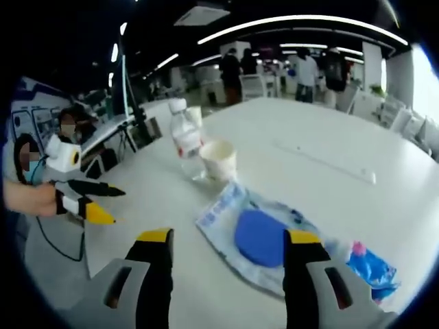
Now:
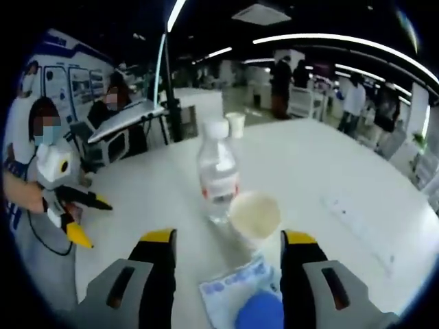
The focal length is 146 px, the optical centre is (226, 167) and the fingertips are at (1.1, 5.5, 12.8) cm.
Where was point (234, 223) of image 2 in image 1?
[205, 157]
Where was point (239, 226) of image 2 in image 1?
[208, 157]
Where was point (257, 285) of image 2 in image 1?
[240, 207]
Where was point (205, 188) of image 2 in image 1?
[180, 147]
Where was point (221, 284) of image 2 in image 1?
[212, 213]
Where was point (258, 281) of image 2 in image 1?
[240, 203]
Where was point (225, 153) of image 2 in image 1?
[187, 122]
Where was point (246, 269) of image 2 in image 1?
[226, 193]
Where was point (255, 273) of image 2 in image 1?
[234, 196]
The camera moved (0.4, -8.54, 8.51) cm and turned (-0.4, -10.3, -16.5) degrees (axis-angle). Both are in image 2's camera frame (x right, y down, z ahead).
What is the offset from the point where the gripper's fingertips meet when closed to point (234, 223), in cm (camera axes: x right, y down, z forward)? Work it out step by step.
Match in image 1: (205, 157)
Lens distortion: small
Without the rotation = (205, 157) rotated by (0.4, 10.3, 16.5) degrees = (235, 154)
Disparity in y = 154 - 223 = -69 px
Pixels from centre = 154 - 167 = -13 px
Depth = (focal length * move down - pixels from centre * move ahead) / disparity = (146 * (-8.54) - (-13) * 8.51) / (-69) = (-1246.84 - (-110.63)) / (-69) = -1136.21 / (-69) = 16.5 cm
Right of the camera ~ 1.0 cm
Down from the camera ~ 6.7 cm
From the fingertips = (right, down, depth) - fingertips = (1.0, 6.7, 16.5) - (1.1, 5.5, 12.8) = (-0.1, 1.2, 3.7) cm
Is that point where the fingertips would close? no
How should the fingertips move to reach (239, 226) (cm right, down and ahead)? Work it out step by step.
Match in image 1: (208, 157)
Lens distortion: small
Without the rotation = (208, 157) rotated by (0.4, 10.3, 16.5) degrees = (238, 155)
Disparity in y = 155 - 226 = -71 px
Pixels from centre = 155 - 167 = -12 px
Depth = (focal length * move down - pixels from centre * move ahead) / disparity = (146 * (-8.54) - (-12) * 8.51) / (-71) = (-1246.84 - (-102.12)) / (-71) = -1144.72 / (-71) = 16.1 cm
Right of the camera ~ 1.5 cm
Down from the camera ~ 7.0 cm
From the fingertips = (right, down, depth) - fingertips = (1.5, 7.0, 16.1) - (1.1, 5.5, 12.8) = (0.4, 1.5, 3.3) cm
Is that point where the fingertips would close? no
